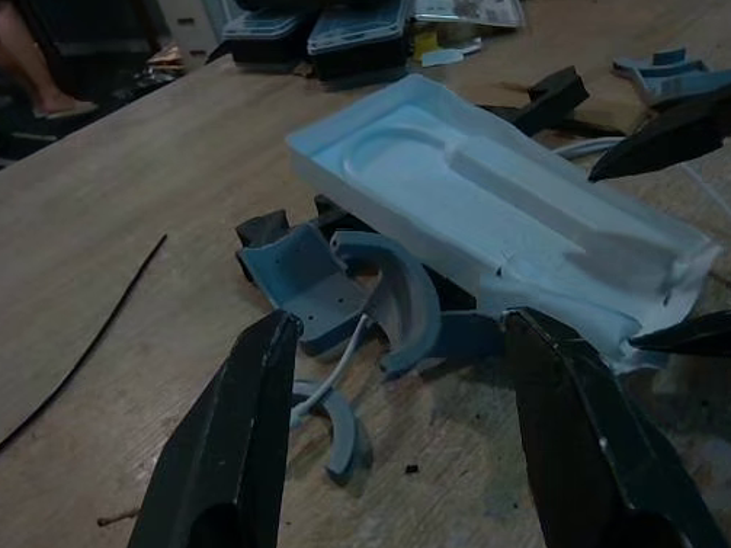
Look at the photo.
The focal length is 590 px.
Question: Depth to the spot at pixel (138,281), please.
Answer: 37.9 centimetres

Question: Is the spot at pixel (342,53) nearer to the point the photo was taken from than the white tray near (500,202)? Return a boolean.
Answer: false

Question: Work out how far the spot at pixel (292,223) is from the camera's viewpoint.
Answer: 39.1 centimetres

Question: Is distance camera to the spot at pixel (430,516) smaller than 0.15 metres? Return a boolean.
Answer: false

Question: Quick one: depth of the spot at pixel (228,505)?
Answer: 6.6 centimetres

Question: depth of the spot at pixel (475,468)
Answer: 23.1 centimetres

